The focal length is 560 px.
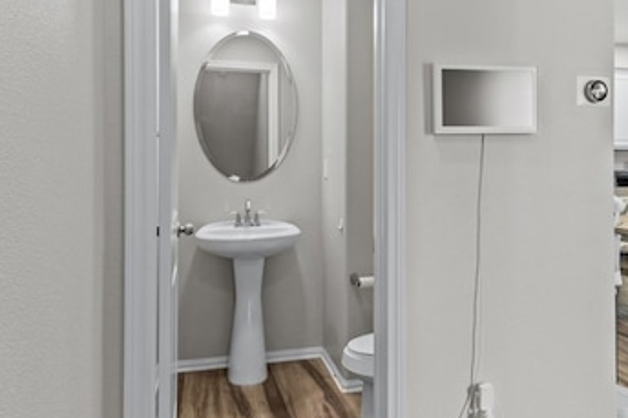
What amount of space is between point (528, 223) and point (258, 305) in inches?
74.7

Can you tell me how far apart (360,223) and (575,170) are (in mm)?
1383

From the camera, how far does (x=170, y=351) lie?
6.09 feet

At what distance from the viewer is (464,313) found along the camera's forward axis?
6.38ft

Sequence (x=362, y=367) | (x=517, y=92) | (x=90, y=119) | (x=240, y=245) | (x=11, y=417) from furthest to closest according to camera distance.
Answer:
1. (x=240, y=245)
2. (x=362, y=367)
3. (x=517, y=92)
4. (x=90, y=119)
5. (x=11, y=417)

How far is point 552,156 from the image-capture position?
1.97 metres

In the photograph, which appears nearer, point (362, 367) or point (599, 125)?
point (599, 125)

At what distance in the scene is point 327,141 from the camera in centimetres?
356

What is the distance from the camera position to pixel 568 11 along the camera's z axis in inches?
75.9

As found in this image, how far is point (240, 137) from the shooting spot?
360cm

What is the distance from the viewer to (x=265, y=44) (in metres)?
3.56

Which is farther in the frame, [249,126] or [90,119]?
[249,126]

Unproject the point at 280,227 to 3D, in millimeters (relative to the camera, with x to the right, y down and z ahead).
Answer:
(-195, 102, 3474)

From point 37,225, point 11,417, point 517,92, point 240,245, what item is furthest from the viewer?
point 240,245

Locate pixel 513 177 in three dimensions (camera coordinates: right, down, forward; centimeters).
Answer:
(72, -11, 194)

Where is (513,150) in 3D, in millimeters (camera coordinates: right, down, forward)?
(717, -210, 1932)

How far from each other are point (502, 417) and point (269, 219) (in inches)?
79.3

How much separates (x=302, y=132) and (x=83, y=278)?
2.50 meters

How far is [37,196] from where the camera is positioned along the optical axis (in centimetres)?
89

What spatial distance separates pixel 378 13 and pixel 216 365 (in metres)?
2.56

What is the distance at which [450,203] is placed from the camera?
190cm

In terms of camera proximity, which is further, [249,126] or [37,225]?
[249,126]

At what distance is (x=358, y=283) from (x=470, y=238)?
44.2 inches
